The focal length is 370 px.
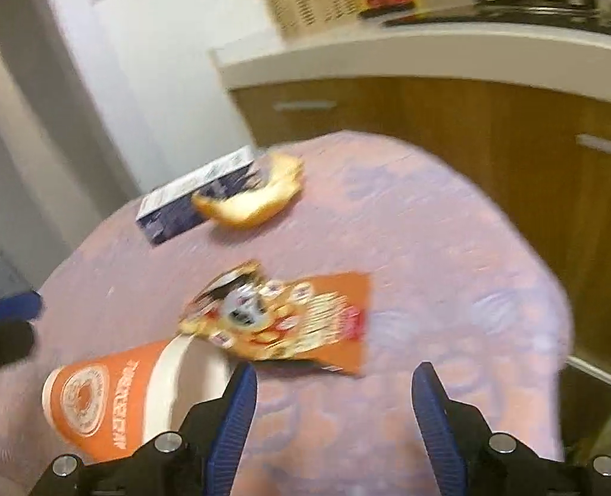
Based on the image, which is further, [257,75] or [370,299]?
[257,75]

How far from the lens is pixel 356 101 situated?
0.470m

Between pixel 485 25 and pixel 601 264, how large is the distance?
29.1cm

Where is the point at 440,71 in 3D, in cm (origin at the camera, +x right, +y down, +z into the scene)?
(13.6, -18.9, 33.4)

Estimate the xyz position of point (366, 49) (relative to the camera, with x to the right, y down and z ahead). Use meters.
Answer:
(0.067, -0.239, 0.386)

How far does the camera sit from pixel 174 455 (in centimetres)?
6.8

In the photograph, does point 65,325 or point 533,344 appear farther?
point 65,325

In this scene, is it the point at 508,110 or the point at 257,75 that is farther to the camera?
the point at 257,75

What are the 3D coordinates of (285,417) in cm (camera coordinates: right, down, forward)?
(-1.1, 8.6, 17.2)

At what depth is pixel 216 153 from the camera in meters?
0.709

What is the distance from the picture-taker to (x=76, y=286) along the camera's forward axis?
37.8 cm

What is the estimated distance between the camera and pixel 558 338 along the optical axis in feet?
0.535

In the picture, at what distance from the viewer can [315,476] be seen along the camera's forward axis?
0.143 meters

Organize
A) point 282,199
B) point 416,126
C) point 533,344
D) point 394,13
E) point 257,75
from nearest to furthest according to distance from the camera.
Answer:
point 533,344 → point 282,199 → point 416,126 → point 257,75 → point 394,13

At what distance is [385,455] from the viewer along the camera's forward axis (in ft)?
0.459

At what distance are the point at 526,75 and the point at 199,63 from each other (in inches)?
22.49

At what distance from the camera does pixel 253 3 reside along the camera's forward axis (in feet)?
2.079

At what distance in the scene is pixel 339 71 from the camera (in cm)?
44.2

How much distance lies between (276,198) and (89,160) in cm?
76.9

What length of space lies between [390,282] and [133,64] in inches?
23.54

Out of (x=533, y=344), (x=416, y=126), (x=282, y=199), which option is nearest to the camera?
(x=533, y=344)

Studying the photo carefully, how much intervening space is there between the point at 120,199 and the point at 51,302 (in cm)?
60.2

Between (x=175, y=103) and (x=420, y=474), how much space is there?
68.1 centimetres
